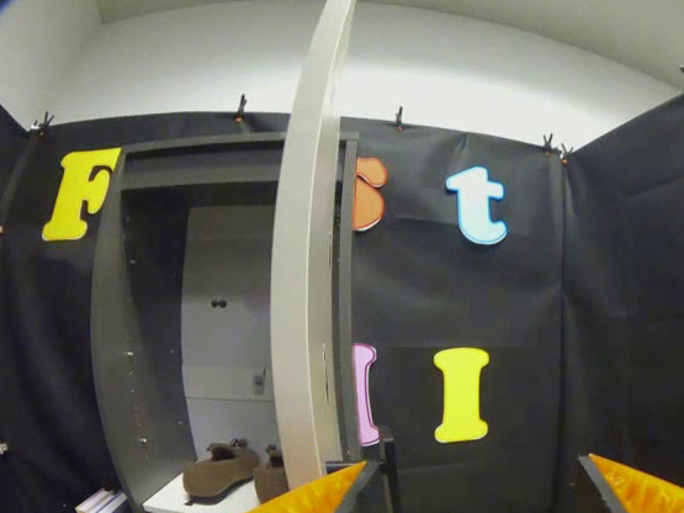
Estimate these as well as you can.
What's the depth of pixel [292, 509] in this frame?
Somewhere near 0.10 m.
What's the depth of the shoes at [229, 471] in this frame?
Somewhere near 0.62 m.
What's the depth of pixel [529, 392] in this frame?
Somewhere near 0.95 m.
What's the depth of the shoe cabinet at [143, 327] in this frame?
Somewhere near 0.64 m.
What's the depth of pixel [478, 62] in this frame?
Somewhere near 1.31 m.
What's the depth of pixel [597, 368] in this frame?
Somewhere near 0.84 m.
